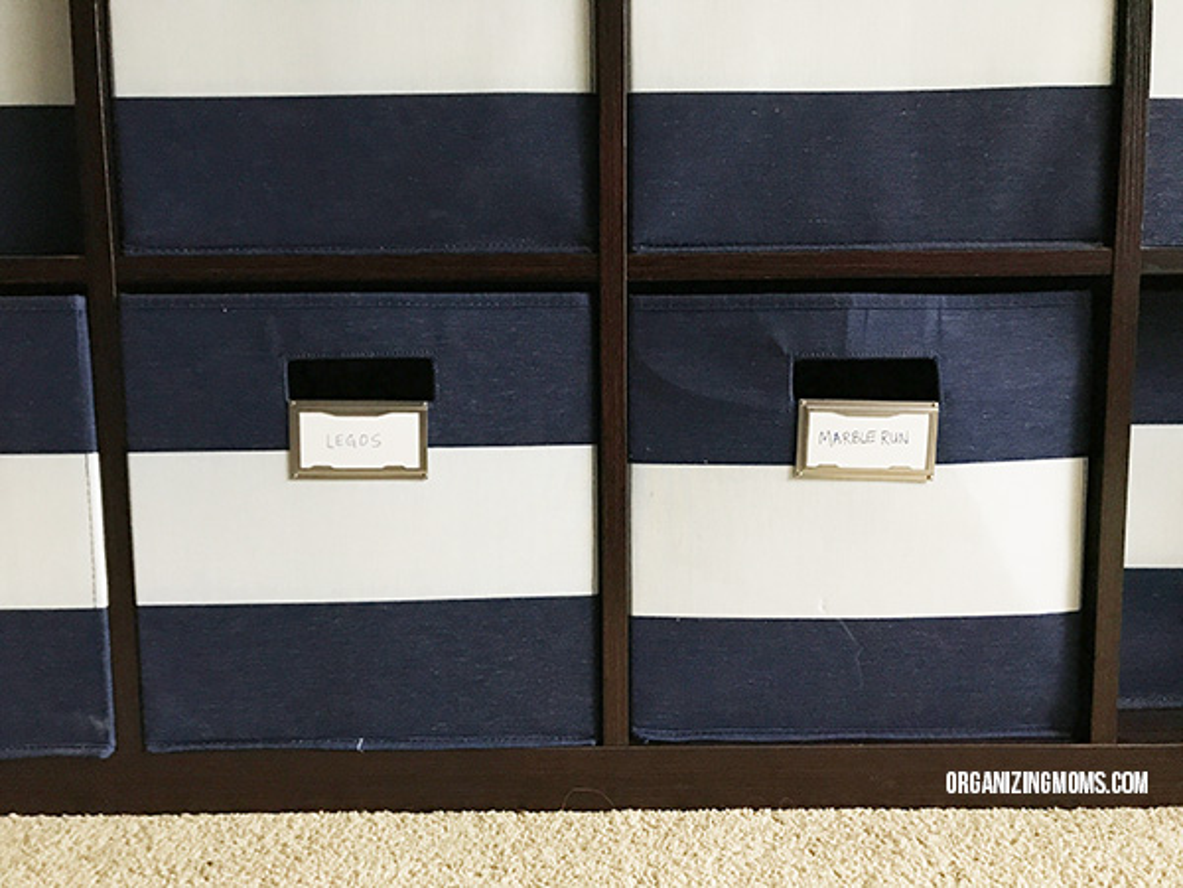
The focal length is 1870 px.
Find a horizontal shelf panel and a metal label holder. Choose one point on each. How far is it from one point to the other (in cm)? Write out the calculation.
Horizontal shelf panel: pixel (353, 269), depth ≈ 127.6 cm
Metal label holder: pixel (347, 413), depth ≈ 128.7 cm
Gap in the image plane ≈ 9.8 cm
Depth gap = 128.7 - 127.6 = 1.1 cm
Distance = sqrt(gap in the image plane^2 + depth gap^2) = sqrt(9.8^2 + 1.1^2) = 9.9 cm
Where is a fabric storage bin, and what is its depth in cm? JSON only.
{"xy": [363, 551], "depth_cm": 130.3}
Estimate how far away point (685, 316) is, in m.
1.285
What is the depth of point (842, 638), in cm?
131.4
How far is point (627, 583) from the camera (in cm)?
131.0
